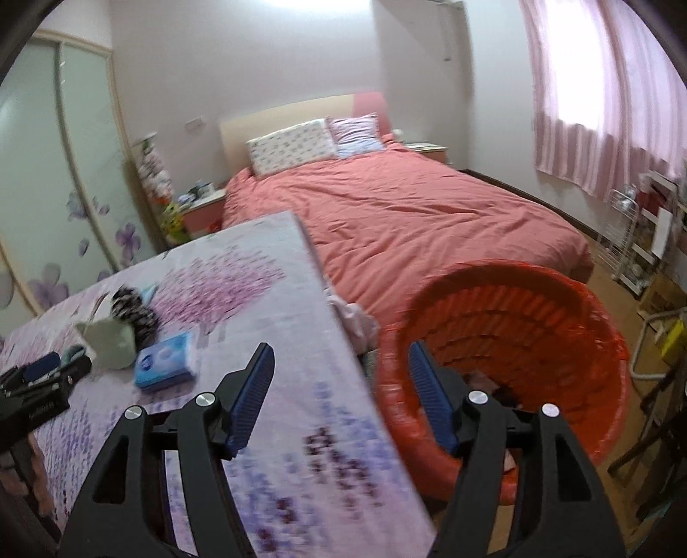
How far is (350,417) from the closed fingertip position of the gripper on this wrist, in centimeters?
7.1

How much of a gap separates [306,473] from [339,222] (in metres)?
0.946

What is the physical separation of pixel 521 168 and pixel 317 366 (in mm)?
2802

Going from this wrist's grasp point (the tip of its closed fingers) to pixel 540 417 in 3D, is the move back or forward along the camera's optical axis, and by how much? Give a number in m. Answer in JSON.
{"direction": "back", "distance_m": 0.072}

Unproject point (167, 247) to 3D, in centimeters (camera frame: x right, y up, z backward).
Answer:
(-169.8, 31.6, -213.6)

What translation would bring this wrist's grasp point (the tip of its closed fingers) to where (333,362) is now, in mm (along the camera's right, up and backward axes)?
(-9, -30, -81)

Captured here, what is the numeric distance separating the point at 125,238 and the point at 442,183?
2154mm

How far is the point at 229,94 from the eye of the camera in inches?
65.02

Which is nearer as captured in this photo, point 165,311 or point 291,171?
point 165,311

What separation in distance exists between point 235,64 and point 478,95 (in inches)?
95.94

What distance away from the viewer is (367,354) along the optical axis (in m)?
0.536

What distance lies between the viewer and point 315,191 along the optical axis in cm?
141.6

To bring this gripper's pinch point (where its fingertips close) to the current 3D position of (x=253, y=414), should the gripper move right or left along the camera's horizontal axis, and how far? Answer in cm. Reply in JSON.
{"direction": "left", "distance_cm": 3.4}

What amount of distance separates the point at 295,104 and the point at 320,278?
6.995 feet

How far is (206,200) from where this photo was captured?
181.0cm

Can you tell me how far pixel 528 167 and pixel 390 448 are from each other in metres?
2.776

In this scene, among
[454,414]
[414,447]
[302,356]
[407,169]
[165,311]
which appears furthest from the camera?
[407,169]

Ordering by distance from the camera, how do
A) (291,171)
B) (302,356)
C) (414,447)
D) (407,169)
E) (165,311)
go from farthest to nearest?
(291,171) → (407,169) → (165,311) → (302,356) → (414,447)

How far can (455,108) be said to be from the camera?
2.276m

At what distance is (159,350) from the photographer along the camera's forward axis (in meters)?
0.214

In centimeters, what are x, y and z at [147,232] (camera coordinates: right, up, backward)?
(-171.9, 42.2, -182.8)

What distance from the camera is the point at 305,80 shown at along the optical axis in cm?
178.6

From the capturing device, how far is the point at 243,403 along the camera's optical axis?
77 millimetres

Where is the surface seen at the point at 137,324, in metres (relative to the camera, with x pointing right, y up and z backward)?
(-0.230, -0.049, -0.227)

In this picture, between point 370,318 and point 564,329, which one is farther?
point 370,318

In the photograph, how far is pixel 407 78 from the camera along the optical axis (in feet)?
6.505

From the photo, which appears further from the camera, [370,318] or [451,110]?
[451,110]
